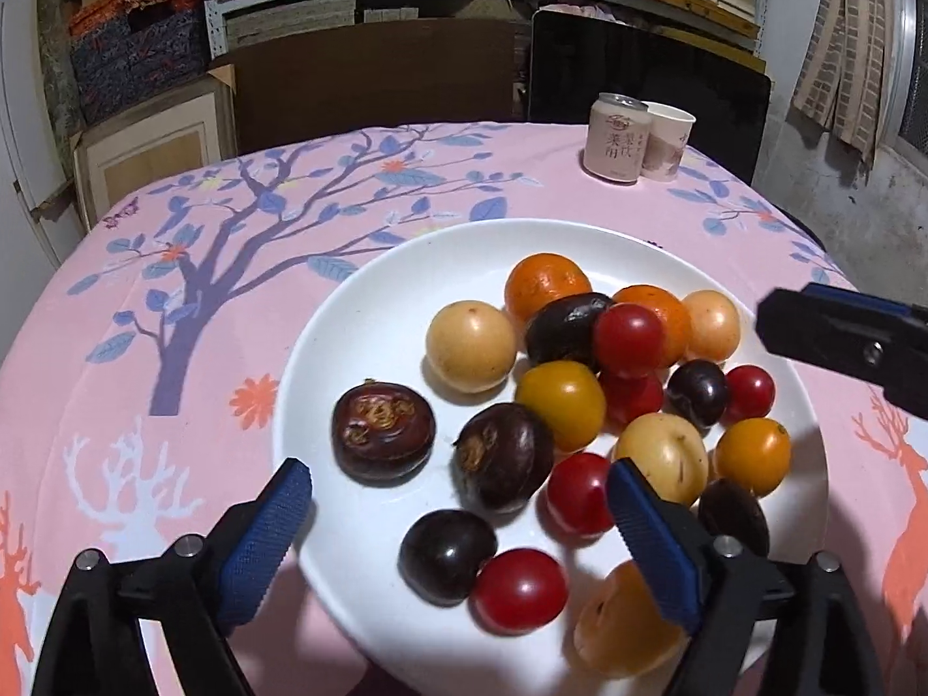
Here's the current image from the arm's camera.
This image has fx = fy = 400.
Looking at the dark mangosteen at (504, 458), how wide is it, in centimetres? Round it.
Looks like 3 centimetres.

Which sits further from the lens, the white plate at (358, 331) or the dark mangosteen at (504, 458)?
I think the white plate.

